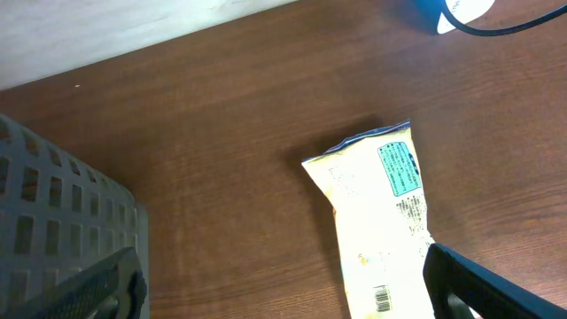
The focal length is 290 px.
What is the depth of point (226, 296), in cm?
34.0
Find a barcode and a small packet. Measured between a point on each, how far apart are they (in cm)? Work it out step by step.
Barcode: pixel (383, 292), depth ≈ 30.4 cm
Small packet: pixel (365, 174), depth ≈ 32.4 cm
Offset across the image ≈ 12.6 cm
Depth offset = 32.4 − 30.4 = 2.0 cm
Straight-line distance = √(offset across the image² + depth offset²) = √(12.6² + 2.0²) = 12.8 cm
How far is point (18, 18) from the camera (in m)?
0.411
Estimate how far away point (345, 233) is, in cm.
31.8
